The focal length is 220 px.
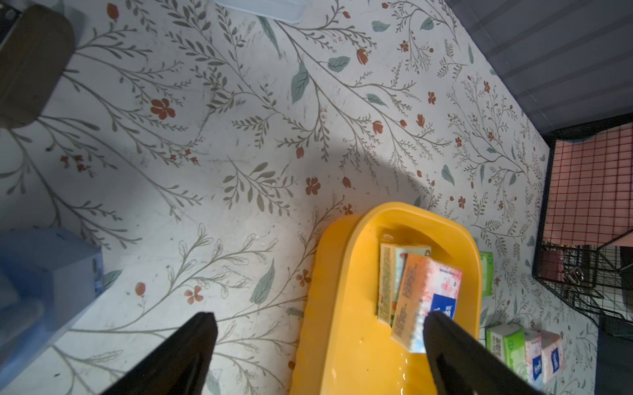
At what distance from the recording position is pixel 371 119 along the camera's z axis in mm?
242

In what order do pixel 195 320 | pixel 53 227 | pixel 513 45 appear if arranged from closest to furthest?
1. pixel 195 320
2. pixel 53 227
3. pixel 513 45

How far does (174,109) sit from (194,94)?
1.8 cm

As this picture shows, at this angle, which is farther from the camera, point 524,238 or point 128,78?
point 524,238

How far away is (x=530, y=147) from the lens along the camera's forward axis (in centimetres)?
41.6

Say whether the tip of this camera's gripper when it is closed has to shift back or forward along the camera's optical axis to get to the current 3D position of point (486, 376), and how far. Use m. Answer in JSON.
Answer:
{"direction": "back", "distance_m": 0.035}

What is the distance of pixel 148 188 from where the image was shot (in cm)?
14.9

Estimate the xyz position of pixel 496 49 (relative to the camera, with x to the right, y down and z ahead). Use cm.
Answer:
(30.5, -23.4, 37.4)

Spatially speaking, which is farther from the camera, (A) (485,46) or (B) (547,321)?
(B) (547,321)

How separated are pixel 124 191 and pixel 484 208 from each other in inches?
16.64

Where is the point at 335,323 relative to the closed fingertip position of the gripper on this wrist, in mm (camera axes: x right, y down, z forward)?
(12, 22, 41)

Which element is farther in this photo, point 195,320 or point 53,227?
point 53,227

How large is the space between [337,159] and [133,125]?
6.28 inches

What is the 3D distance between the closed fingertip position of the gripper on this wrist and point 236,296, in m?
0.10

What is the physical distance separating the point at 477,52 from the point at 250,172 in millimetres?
396

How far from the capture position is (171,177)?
0.511 feet

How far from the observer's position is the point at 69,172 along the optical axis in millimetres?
133

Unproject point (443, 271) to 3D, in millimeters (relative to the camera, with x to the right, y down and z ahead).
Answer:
(109, 59, 190)

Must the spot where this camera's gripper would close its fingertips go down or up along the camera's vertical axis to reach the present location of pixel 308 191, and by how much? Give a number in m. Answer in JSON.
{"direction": "up", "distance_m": 0.056}

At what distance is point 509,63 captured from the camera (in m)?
0.39

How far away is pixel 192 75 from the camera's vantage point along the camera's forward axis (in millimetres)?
164

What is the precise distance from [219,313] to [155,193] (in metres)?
0.09

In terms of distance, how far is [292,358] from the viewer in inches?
7.45

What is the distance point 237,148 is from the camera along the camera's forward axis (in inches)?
6.95

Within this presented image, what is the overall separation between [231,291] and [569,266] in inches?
21.36

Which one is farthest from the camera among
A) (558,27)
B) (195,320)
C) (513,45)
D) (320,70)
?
(513,45)

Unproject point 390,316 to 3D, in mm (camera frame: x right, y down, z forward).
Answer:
(71, 106, 210)
